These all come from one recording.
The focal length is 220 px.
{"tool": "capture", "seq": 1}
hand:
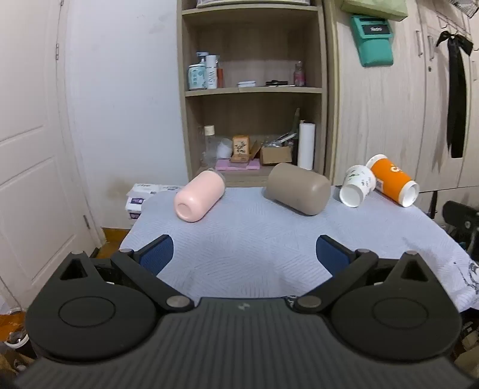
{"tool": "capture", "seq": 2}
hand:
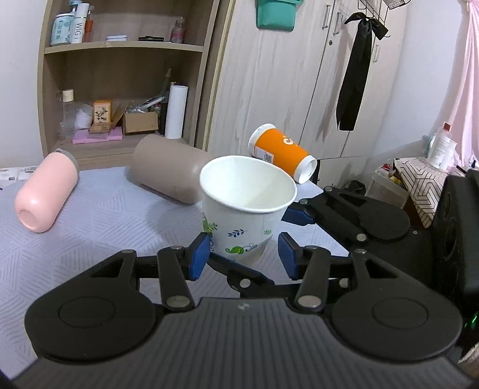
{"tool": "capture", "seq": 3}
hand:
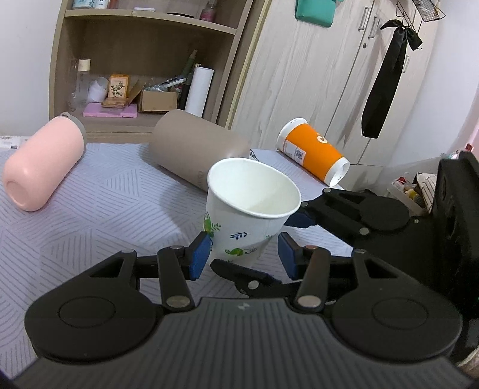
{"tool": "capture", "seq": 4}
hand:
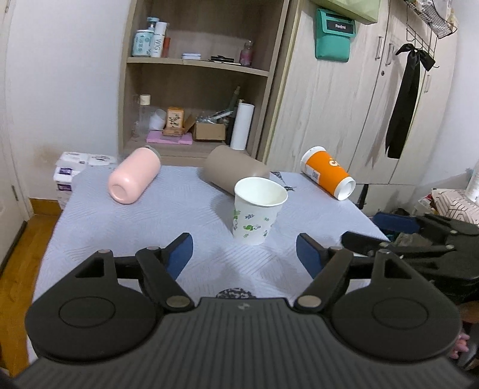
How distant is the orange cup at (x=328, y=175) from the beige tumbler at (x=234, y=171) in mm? 234 mm
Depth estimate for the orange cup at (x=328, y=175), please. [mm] 483 mm
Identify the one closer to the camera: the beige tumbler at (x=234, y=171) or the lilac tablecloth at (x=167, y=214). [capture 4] the lilac tablecloth
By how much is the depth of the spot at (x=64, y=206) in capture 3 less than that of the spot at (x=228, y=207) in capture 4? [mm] 212 mm
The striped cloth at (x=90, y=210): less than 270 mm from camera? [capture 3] yes
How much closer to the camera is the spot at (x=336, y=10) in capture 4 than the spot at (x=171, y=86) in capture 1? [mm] 506 mm
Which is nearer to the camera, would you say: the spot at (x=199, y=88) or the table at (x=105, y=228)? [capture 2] the table at (x=105, y=228)
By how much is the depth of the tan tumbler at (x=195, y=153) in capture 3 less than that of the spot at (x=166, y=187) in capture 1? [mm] 785 mm
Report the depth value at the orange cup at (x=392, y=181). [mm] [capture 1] 404 mm
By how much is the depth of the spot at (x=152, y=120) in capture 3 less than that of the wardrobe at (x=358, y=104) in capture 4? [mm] 114 mm
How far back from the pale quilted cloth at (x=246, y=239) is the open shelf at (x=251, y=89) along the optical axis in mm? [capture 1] 336 mm
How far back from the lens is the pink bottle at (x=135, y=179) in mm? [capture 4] 312 mm
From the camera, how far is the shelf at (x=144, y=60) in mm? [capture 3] 639 mm
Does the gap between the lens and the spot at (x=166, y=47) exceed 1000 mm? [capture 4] no
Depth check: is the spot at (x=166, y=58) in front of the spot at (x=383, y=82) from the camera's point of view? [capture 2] yes
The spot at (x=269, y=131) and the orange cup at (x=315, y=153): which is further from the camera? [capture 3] the spot at (x=269, y=131)
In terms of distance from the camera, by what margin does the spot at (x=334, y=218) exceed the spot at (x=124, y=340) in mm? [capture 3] 119 mm
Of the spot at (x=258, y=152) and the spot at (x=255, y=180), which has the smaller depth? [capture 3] the spot at (x=255, y=180)
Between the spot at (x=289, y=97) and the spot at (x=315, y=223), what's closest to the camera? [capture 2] the spot at (x=315, y=223)
